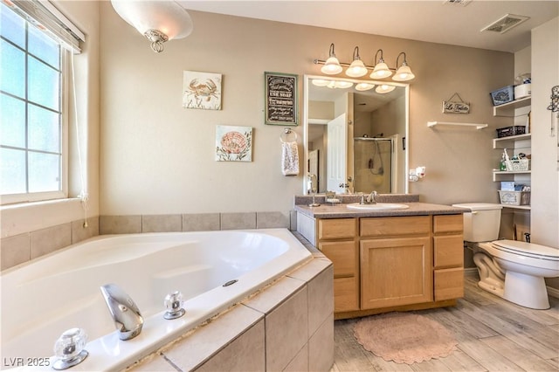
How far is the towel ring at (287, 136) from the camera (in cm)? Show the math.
Endpoints: (280, 136), (297, 136)
Actual span ≈ 15.7 cm
Apparent span = 297 - 280 = 17 px
Focal length ≈ 230 px
Depth = focal length · actual span / apparent span = 230 · 15.7 / 17 = 212.4 cm
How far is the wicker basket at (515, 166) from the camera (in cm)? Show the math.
Endpoints: (505, 167), (529, 164)
Actual span ≈ 24.0 cm
Apparent span = √((529 - 505)² + (167 - 164)²) = 24 px
Depth = focal length · actual span / apparent span = 230 · 24.0 / 24 = 230.0 cm
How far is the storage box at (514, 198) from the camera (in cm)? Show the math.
Endpoints: (498, 197), (530, 198)
Actual span ≈ 30.8 cm
Apparent span = √((530 - 498)² + (198 - 197)²) = 32 px
Depth = focal length · actual span / apparent span = 230 · 30.8 / 32 = 221.4 cm
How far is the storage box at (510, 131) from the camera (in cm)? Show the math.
Endpoints: (496, 133), (525, 128)
Actual span ≈ 30.3 cm
Apparent span = √((525 - 496)² + (133 - 128)²) = 29 px
Depth = focal length · actual span / apparent span = 230 · 30.3 / 29 = 240.3 cm
